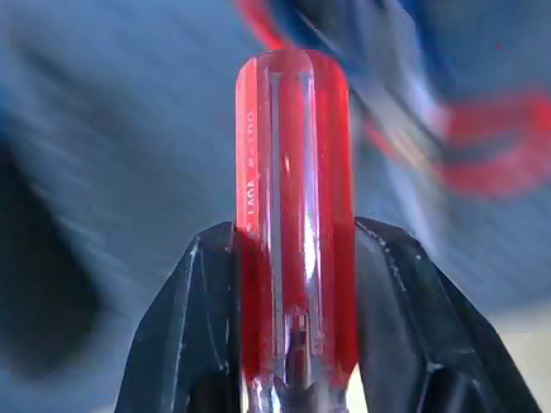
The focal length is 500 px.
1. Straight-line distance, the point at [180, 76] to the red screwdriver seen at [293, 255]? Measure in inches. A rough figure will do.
8 inches
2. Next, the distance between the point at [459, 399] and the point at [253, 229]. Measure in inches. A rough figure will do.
2 inches
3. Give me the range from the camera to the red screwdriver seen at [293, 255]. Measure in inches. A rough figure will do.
4 inches
